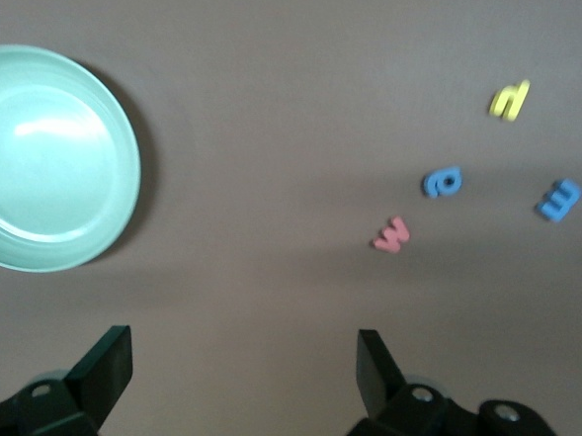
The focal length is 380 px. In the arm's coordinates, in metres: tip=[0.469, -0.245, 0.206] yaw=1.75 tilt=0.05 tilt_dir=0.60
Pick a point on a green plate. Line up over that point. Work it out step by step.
Green plate: pixel (44, 161)
Where the gripper would land: (254, 237)
Offset right in the image ≈ -0.194 m
Offset up in the image ≈ 0.078 m
Image right, in the arm's axes = (cos(yaw), sin(yaw)) = (cos(1.75), sin(1.75)) = (-0.178, 0.984)
Image up, in the arm's axes = (-sin(yaw), cos(yaw)) = (-0.984, -0.178)
Move = offset right × image right + offset up × image up = -0.194 × (-0.178, 0.984) + 0.078 × (-0.984, -0.178) = (-0.042, -0.205) m
Target = tip + move = (0.469, -0.245) + (-0.042, -0.205) = (0.427, -0.450) m
Distance to move = √((-0.042)² + (-0.205)²) = 0.209 m
Lined up already (within 0.02 m)? 0.209 ≥ 0.02, so no
